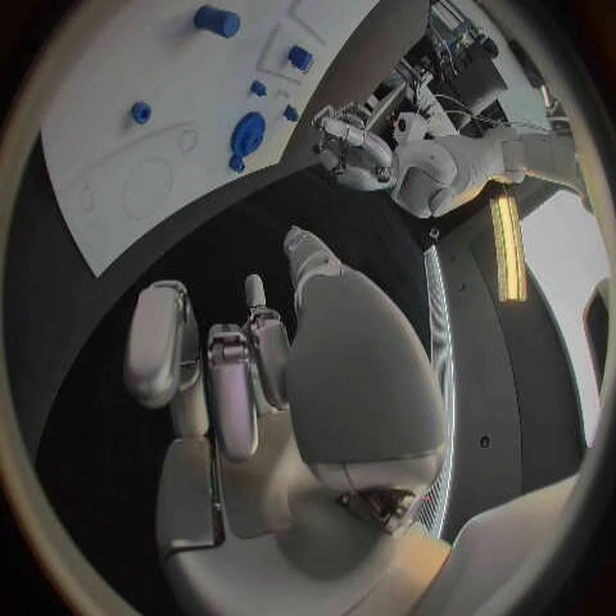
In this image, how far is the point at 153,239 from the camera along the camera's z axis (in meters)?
0.191

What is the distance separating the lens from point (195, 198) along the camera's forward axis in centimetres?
21.2

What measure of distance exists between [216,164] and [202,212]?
8.6 centimetres

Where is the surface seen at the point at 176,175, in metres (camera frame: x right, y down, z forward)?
(-0.152, -0.128, 0.154)

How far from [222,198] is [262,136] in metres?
0.128

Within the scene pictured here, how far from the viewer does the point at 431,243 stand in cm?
230.2

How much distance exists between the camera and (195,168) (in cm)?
17.5

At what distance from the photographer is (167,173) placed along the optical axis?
0.141 metres

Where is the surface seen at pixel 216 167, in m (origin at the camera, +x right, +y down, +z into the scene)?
(-0.128, -0.167, 0.208)

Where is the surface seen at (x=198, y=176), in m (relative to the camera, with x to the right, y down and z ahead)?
(-0.144, -0.145, 0.189)

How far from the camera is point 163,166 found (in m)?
0.129

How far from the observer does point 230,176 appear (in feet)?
0.826

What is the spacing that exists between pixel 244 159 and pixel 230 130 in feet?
0.251

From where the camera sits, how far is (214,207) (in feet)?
0.946

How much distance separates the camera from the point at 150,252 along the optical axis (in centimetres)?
20.0

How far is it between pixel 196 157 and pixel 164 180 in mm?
47
